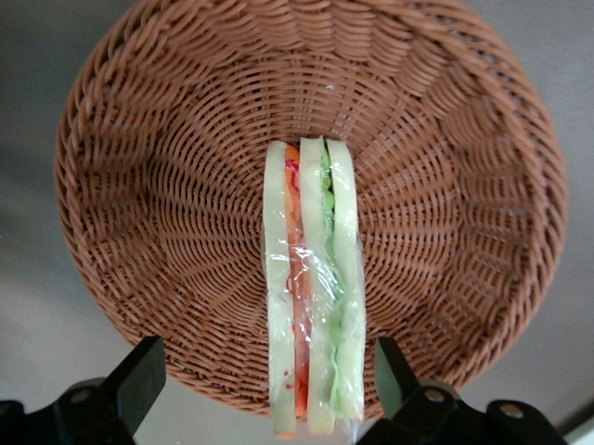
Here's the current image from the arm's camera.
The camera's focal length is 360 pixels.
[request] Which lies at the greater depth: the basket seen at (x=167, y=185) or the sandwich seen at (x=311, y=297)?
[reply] the basket
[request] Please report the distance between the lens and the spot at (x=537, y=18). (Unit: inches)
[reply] It's roughly 7.6 in from the lens.
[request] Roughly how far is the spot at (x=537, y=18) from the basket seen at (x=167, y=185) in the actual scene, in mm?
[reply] Around 243 mm, point to point.
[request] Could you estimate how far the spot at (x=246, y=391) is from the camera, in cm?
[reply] It's roughly 27.6 cm from the lens.
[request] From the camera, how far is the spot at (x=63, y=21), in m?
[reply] Close to 0.227 m.
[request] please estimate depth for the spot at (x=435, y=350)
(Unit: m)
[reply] 0.244 m or so.
